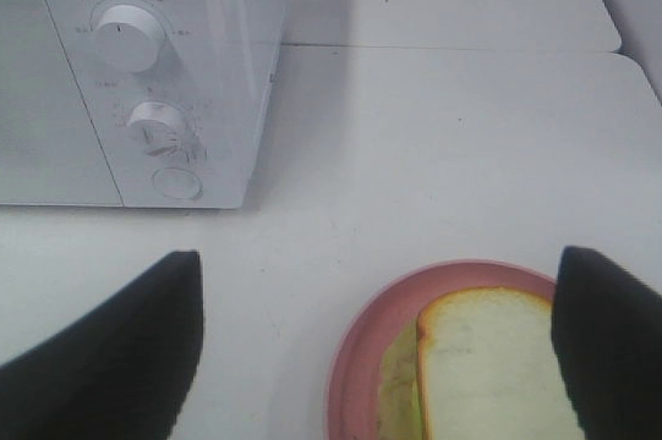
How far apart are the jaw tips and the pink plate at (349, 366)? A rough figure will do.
Distance is 0.30 m.
